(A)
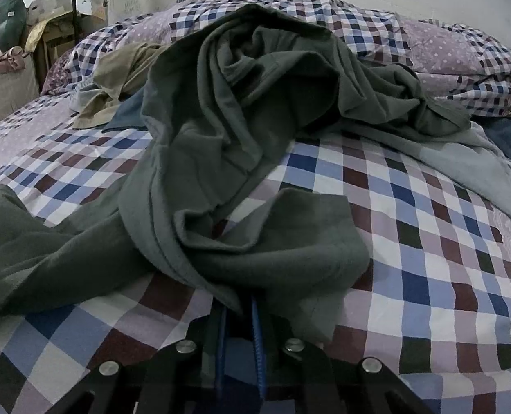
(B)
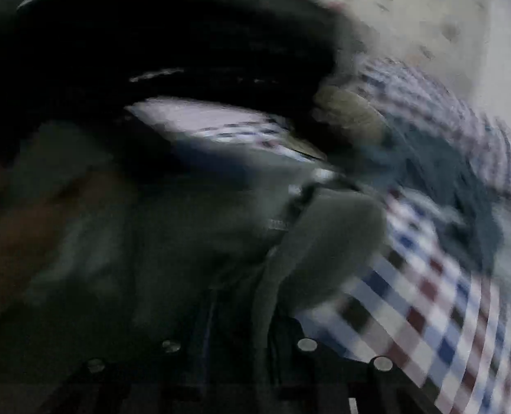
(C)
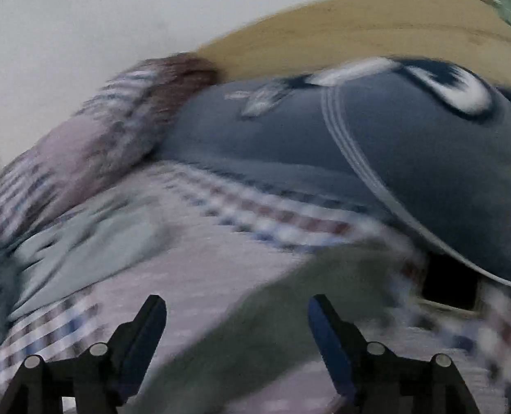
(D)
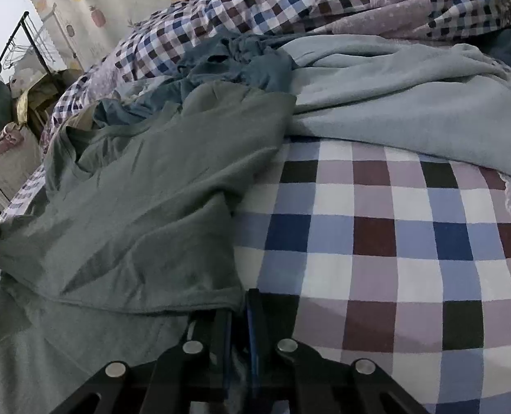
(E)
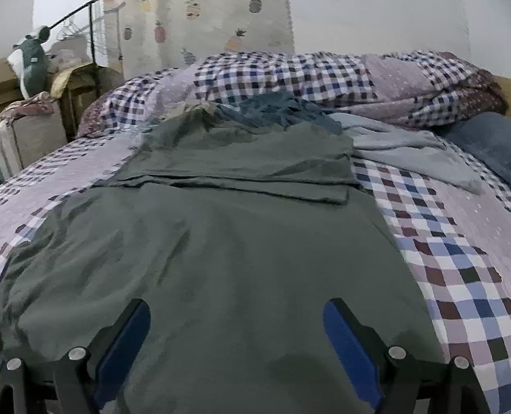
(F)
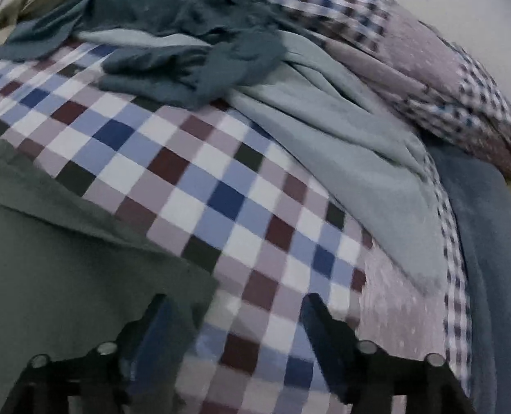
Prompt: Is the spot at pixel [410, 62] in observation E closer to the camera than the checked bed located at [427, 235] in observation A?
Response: no

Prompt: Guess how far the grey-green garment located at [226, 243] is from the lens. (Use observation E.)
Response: 23.6 cm

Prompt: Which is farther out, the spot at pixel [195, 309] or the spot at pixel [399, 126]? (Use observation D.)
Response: the spot at pixel [399, 126]

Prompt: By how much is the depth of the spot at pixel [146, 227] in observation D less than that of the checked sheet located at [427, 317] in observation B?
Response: 4.8 cm

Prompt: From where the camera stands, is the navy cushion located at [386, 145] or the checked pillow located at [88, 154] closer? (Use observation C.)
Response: the navy cushion

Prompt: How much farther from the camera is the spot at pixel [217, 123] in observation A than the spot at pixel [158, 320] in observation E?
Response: 3.8 cm

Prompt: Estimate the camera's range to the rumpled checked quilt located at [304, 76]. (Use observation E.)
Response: 78.9 cm

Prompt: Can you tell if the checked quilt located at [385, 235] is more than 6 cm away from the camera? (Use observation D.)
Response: yes

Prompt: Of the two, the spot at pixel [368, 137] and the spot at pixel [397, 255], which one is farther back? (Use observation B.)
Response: the spot at pixel [368, 137]

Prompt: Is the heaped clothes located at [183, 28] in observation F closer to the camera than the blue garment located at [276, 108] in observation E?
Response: yes

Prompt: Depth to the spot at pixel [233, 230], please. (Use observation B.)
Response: 14.9 cm

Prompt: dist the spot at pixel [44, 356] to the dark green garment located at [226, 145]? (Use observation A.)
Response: 18.6 cm

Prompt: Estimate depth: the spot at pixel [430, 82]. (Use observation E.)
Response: 67.1 cm

